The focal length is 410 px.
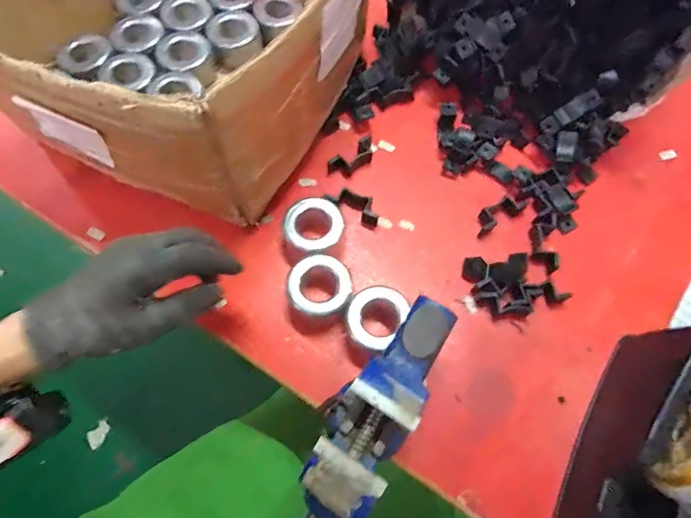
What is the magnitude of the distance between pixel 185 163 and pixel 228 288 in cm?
13.3

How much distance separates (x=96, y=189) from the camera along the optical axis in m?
0.53

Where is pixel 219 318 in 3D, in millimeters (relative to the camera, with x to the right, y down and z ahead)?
(-124, 59, 407)

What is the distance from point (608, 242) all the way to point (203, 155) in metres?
0.42

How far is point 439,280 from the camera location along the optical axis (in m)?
0.43

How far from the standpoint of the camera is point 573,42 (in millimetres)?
450

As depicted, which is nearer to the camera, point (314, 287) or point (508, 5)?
point (314, 287)

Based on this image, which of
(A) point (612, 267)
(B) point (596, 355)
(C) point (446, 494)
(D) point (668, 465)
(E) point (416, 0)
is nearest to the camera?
(D) point (668, 465)

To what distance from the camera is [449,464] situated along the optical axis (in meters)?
0.37

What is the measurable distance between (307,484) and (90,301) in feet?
0.62

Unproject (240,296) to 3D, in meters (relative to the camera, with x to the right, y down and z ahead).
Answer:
(-0.106, 0.038, 0.415)

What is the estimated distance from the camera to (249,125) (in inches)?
13.03

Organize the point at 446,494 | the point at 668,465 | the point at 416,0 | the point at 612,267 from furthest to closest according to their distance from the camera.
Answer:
the point at 416,0, the point at 612,267, the point at 446,494, the point at 668,465

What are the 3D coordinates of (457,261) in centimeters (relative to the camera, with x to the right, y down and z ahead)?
(11.8, 0.3, 43.6)

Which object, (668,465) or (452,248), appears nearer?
(668,465)

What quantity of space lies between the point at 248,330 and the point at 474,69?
0.39m

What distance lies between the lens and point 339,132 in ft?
1.62

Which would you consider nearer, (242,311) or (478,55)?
(242,311)

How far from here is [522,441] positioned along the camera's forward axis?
37.6 centimetres

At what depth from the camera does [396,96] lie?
0.51 meters

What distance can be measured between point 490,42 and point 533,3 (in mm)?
65

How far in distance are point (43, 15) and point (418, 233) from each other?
483 mm

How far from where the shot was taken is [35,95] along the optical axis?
1.052 ft
